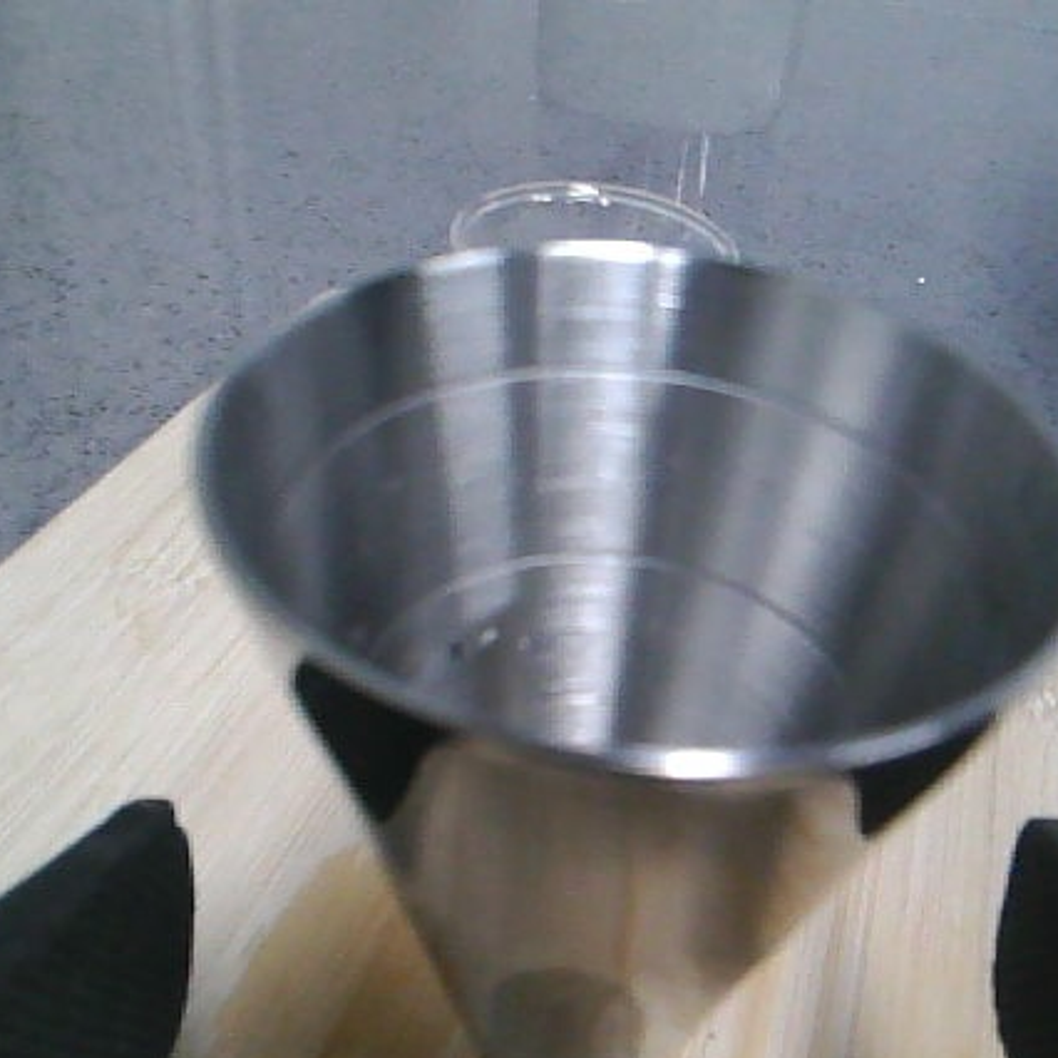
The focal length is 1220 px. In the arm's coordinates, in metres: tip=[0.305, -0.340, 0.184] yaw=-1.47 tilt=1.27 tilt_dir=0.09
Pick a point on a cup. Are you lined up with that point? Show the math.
Cup: pixel (634, 547)
Going straight down, the gripper lands at: (603, 894)
Gap right in the picture ≈ 0.000 m
Gap up in the picture ≈ 0.007 m
Picture right, in the arm's axes = (cos(yaw), sin(yaw)) = (cos(-1.47), sin(-1.47)) = (0.101, -0.995)
Picture up, in the arm's axes = (-sin(yaw), cos(yaw)) = (0.995, 0.101)
Move = gap right × picture right + gap up × picture up = 0.000 × (0.101, -0.995) + 0.007 × (0.995, 0.101) = (0.007, 0.001) m
Goal = tip + move = (0.305, -0.340) + (0.007, 0.001) = (0.312, -0.339) m
Distance to move = √(0.007² + 0.001²) = 0.007 m
Lined up (within 0.02 m)? 0.007 < 0.02, so yes
